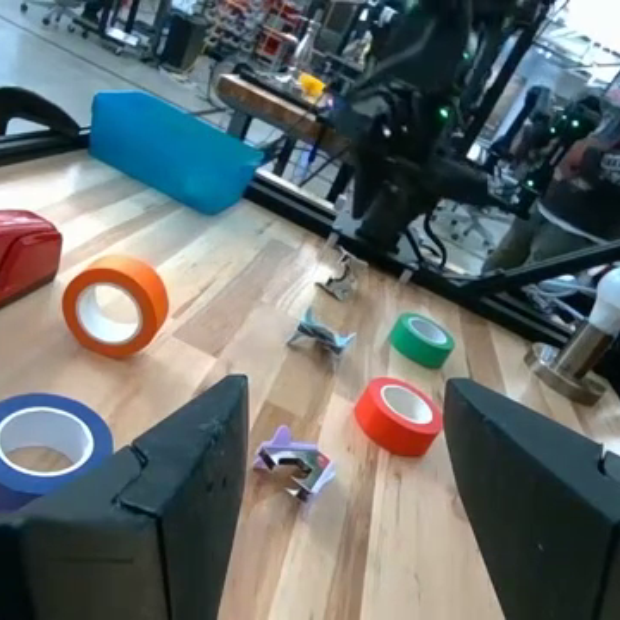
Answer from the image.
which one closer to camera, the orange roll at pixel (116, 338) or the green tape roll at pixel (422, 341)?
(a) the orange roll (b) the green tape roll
a

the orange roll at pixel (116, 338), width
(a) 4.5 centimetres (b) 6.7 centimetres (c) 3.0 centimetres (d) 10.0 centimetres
b

